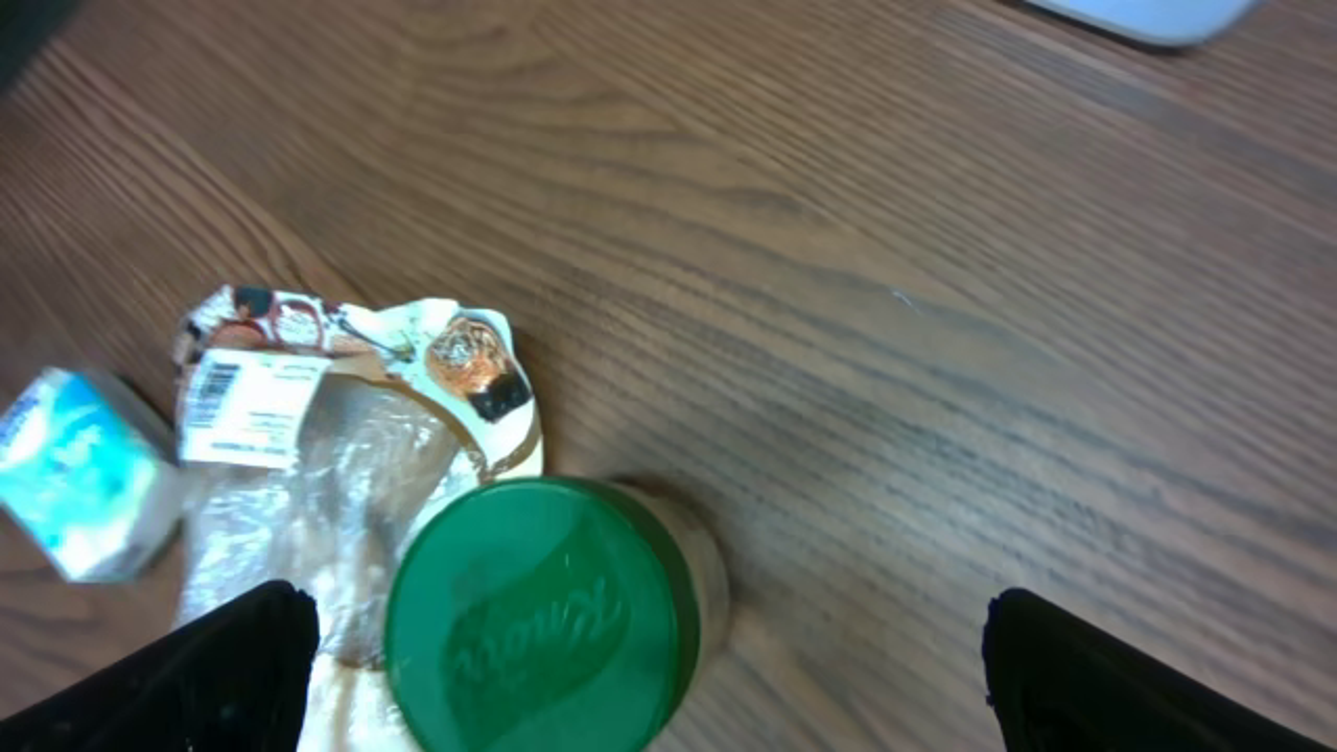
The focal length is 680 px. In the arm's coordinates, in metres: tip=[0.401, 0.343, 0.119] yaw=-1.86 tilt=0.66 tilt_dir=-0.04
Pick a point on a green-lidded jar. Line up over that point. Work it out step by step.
Green-lidded jar: pixel (558, 615)
Spot straight below the gripper: (715, 580)
Offset right in the picture ≈ -0.030 m
Offset up in the picture ≈ -0.006 m
Picture right, in the arm's axes = (cos(yaw), sin(yaw)) = (cos(-1.86), sin(-1.86)) = (-0.285, -0.958)
Picture up, in the arm's axes = (-sin(yaw), cos(yaw)) = (0.958, -0.285)
Move = offset right × picture right + offset up × picture up = -0.030 × (-0.285, -0.958) + (-0.006) × (0.958, -0.285) = (0.003, 0.030) m
New position = tip + move = (0.401, 0.343) + (0.003, 0.030) = (0.404, 0.373) m
Length of the move = √(0.003² + 0.030²) = 0.030 m
Already lined up (within 0.02 m)? 0.030 ≥ 0.02, so no
